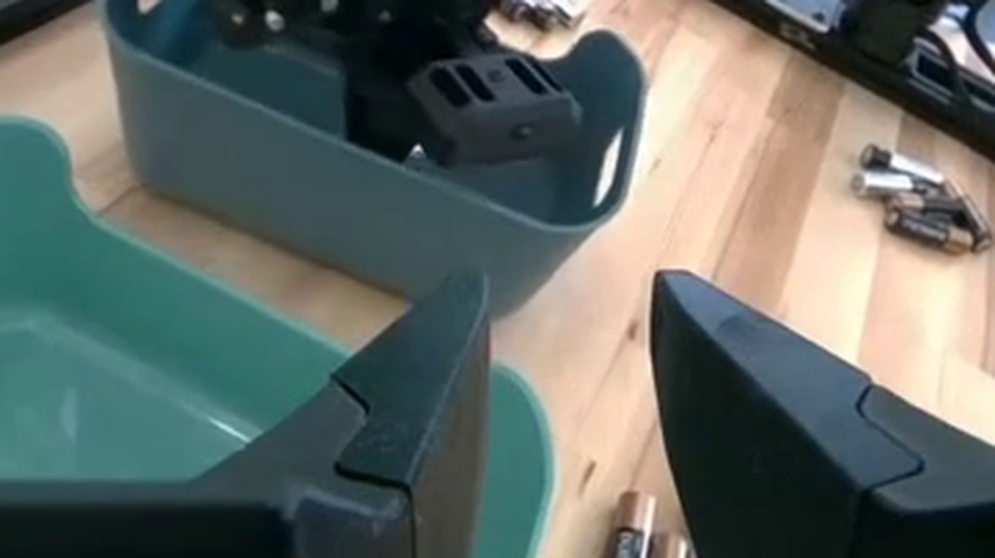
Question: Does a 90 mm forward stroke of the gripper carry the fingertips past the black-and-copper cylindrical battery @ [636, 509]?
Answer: no

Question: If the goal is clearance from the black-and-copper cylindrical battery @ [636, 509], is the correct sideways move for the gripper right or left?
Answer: left

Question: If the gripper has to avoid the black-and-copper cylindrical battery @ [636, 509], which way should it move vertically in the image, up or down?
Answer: up

